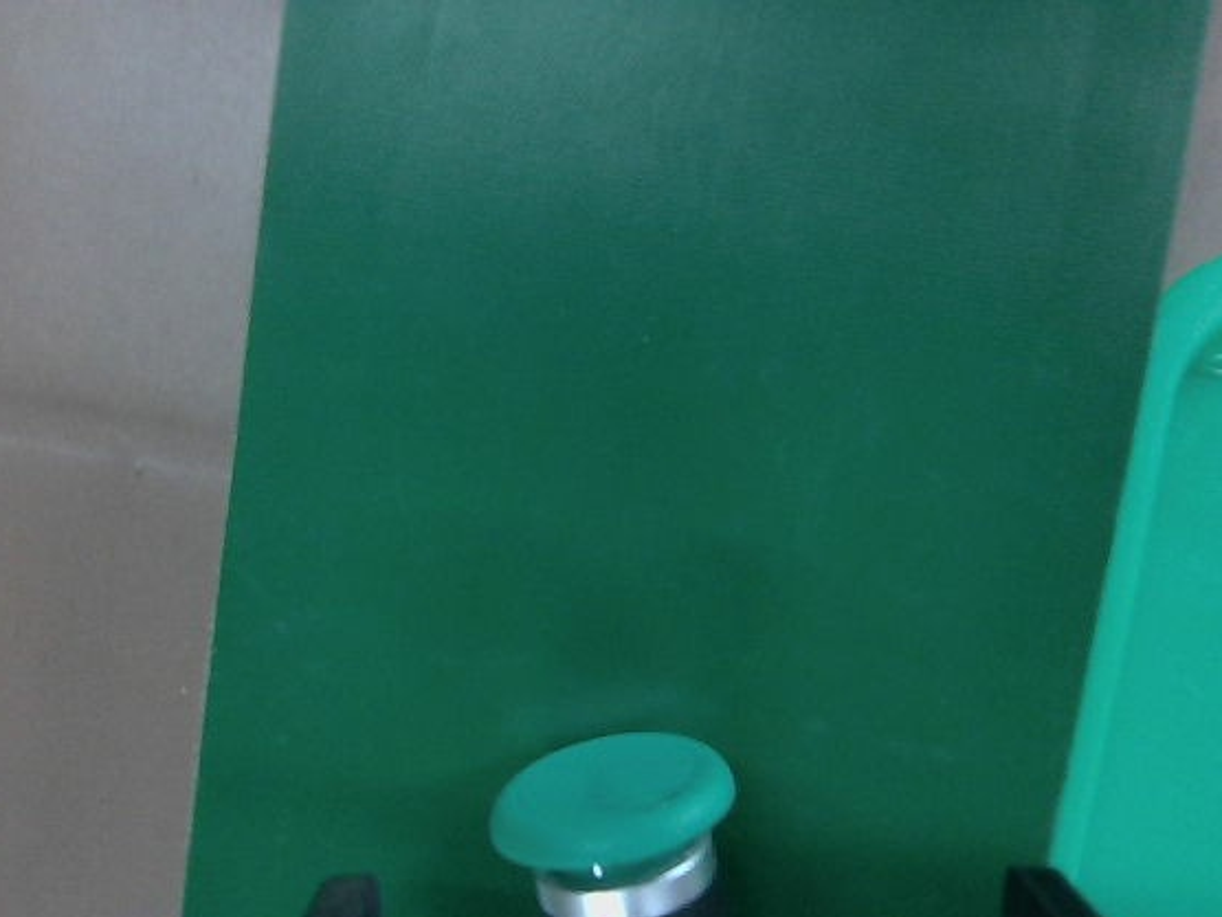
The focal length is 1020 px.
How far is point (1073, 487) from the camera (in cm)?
17.2
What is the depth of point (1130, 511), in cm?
21.5
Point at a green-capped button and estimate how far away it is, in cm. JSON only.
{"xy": [603, 808], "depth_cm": 15.8}
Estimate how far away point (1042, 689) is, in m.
0.175
